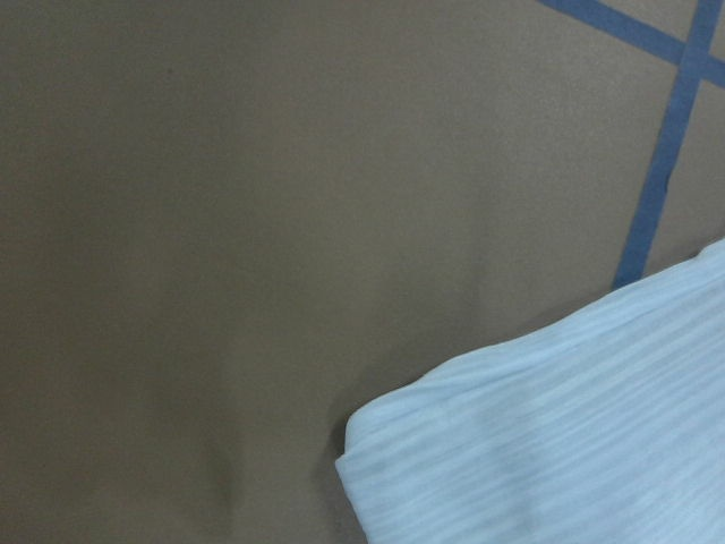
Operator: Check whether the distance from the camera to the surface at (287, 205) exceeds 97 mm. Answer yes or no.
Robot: yes
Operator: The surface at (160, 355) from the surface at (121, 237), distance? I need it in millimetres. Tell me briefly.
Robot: Taking depth into account, the surface at (160, 355) and the surface at (121, 237) are 38 mm apart.
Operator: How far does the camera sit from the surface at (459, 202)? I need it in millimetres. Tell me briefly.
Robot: Relative to the camera, the surface at (459, 202) sits at a depth of 178 mm.
